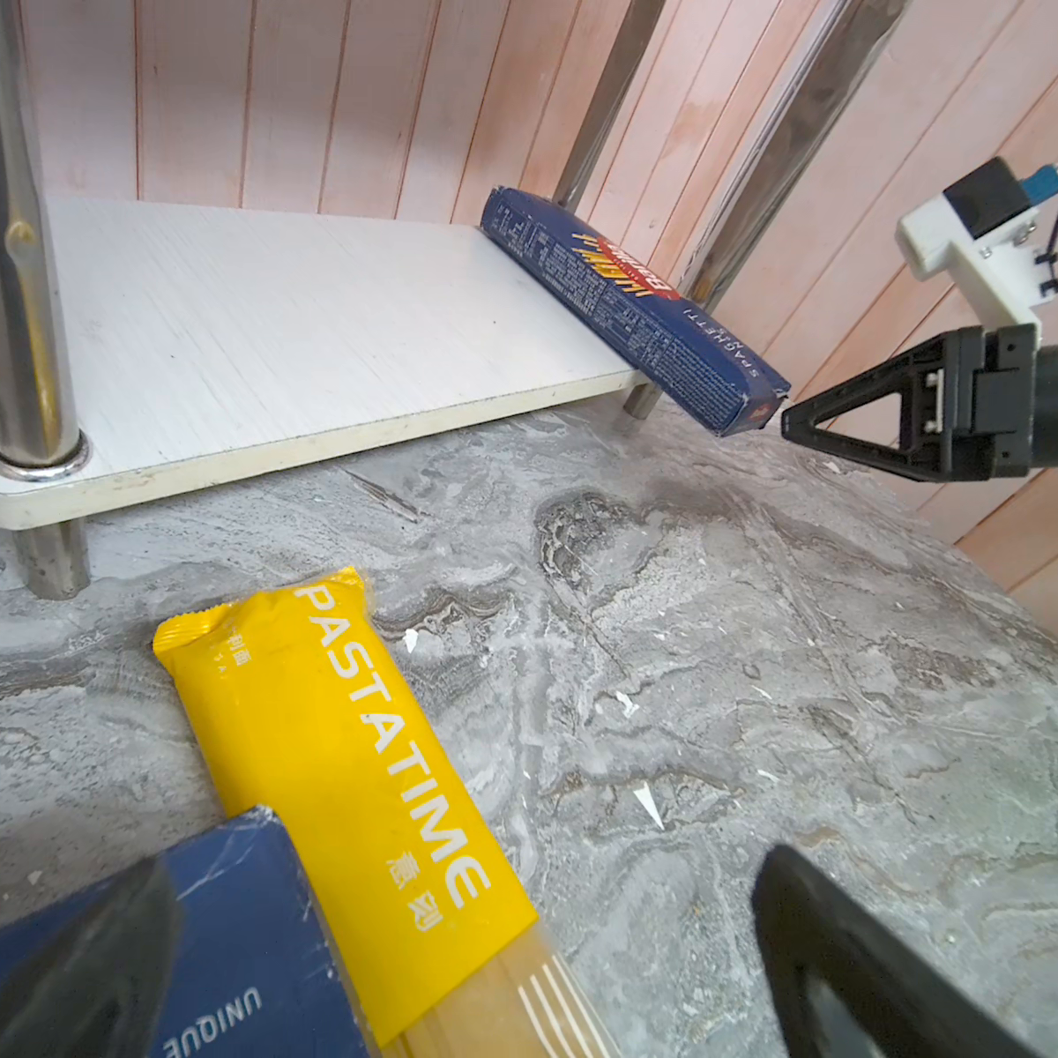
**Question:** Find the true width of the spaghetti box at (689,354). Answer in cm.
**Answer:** It measures about 5.9 cm.

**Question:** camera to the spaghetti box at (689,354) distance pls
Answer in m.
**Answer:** About 0.399 m from the camera.

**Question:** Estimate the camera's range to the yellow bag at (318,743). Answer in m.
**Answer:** It's about 0.208 m away.

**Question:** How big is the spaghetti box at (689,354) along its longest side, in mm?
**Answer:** My estimate is 273 mm.

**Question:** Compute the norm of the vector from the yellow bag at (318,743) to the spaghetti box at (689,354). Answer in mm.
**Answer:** Close to 334 mm.

